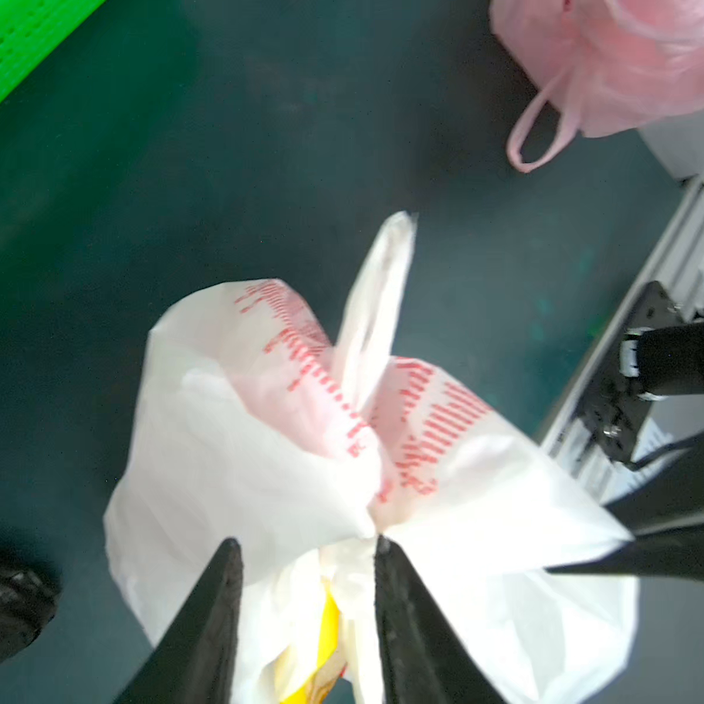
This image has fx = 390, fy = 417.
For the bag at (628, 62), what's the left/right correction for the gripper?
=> Right: 23.5 centimetres.
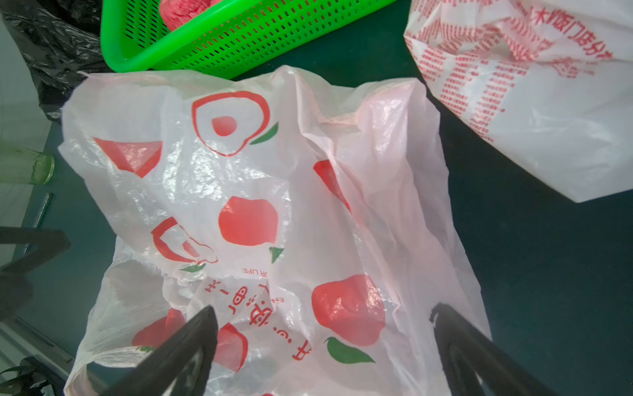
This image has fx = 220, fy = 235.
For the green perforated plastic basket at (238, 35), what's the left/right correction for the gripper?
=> Left: 8.6 centimetres.
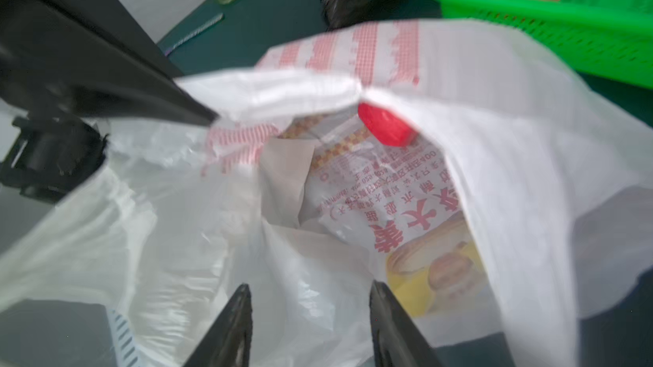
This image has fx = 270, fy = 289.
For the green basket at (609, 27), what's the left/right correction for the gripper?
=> Right: 24.2 centimetres.
